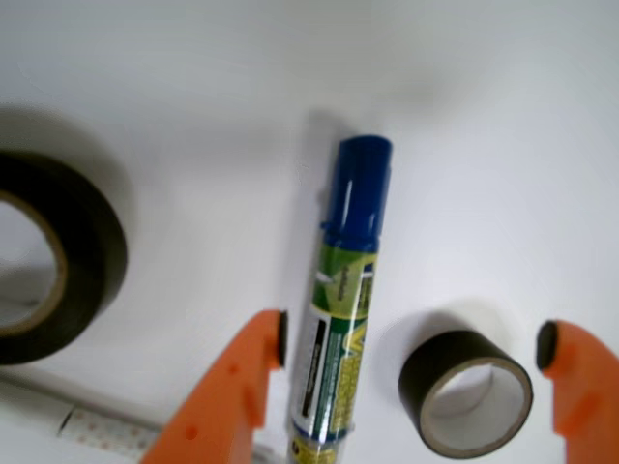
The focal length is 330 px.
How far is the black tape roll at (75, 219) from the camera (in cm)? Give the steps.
Physical size ≈ 5.3 cm
Edge pixels: (63, 164), (63, 346)
Size in pixels = 346 − 164 = 182 px
Distance = focal length × physical size ÷ size in pixels = 330 × 5.3 ÷ 182 = 9.6 cm
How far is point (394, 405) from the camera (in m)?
0.137
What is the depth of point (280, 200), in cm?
11.3
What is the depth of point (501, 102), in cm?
11.8
